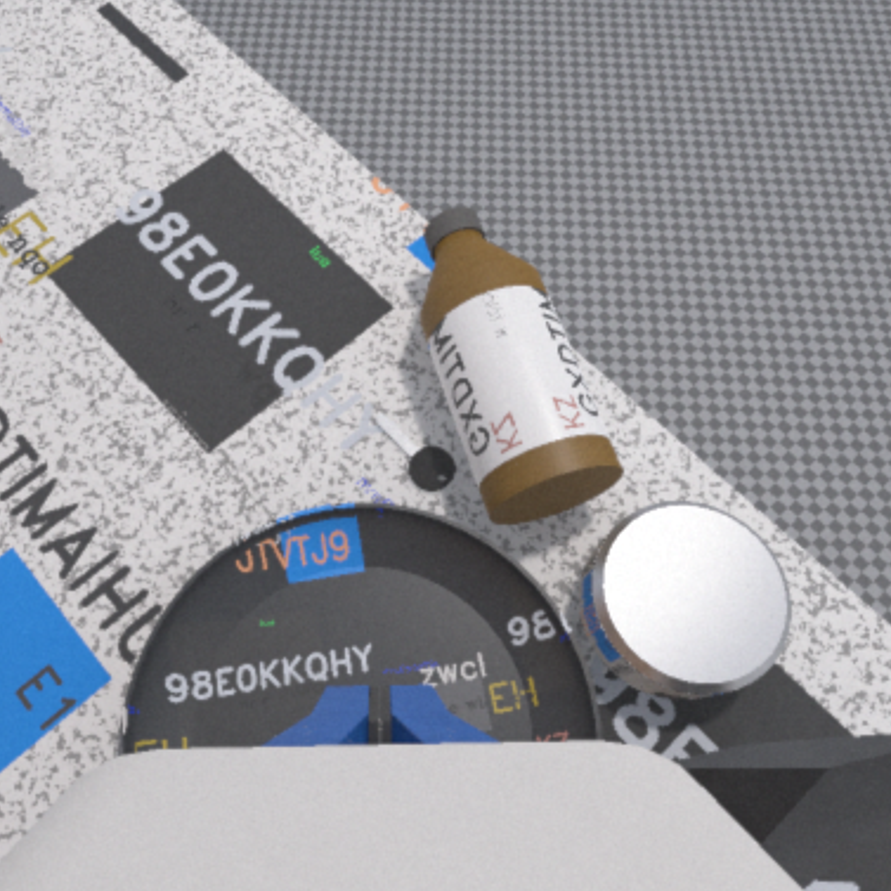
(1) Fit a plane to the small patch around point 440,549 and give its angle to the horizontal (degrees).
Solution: 36 deg.
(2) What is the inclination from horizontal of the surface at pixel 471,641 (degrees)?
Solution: 0 deg.
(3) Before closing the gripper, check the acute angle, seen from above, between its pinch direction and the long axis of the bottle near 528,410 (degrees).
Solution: 75 deg.
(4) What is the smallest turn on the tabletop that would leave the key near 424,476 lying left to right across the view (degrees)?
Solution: 37 deg.
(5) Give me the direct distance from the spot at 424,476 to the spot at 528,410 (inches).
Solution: 3 in.
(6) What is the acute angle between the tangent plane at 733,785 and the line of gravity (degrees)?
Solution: 0 deg.
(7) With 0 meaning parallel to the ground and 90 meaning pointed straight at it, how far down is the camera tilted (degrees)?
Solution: 66 deg.
